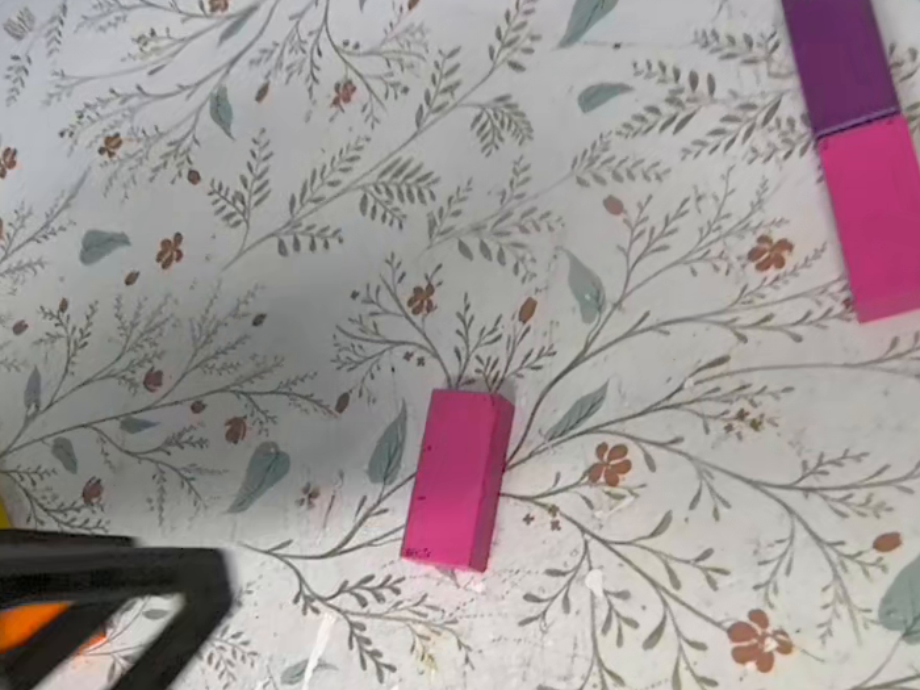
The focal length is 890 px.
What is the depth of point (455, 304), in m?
0.359
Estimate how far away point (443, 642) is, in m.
0.321
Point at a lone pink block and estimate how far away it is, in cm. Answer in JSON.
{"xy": [452, 483], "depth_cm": 32.1}
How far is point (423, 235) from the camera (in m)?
0.373
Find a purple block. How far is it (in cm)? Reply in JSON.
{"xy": [840, 55], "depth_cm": 31.2}
